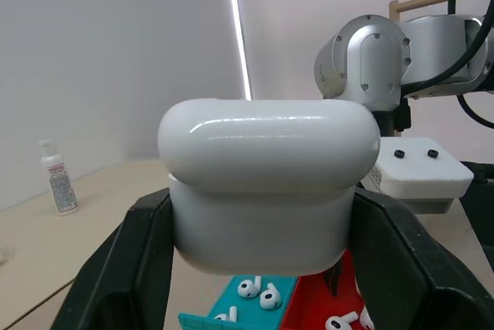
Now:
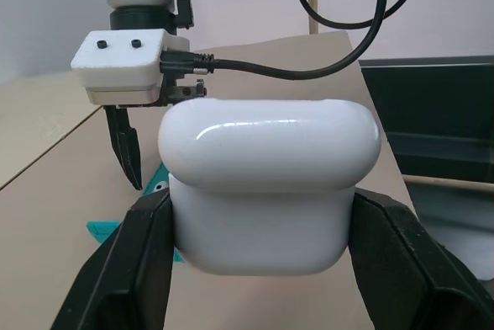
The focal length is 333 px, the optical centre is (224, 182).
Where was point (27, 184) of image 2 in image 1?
hidden
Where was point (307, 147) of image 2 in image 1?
moved
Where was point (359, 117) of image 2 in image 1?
on the gripper
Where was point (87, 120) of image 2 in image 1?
hidden
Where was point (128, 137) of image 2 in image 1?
hidden
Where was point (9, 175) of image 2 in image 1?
hidden
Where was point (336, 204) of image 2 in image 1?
on the gripper
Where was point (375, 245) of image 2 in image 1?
on the gripper
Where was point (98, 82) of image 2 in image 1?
hidden
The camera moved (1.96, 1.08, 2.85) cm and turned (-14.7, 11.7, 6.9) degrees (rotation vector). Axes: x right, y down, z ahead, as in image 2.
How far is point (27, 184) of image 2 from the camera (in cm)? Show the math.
Same point in image 1: hidden, so can't triangulate
Depth by eye ≈ 33.4 cm
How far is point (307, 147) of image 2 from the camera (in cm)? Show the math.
Same point in image 1: it moved, so can't triangulate
Depth by eye ≈ 7.0 cm
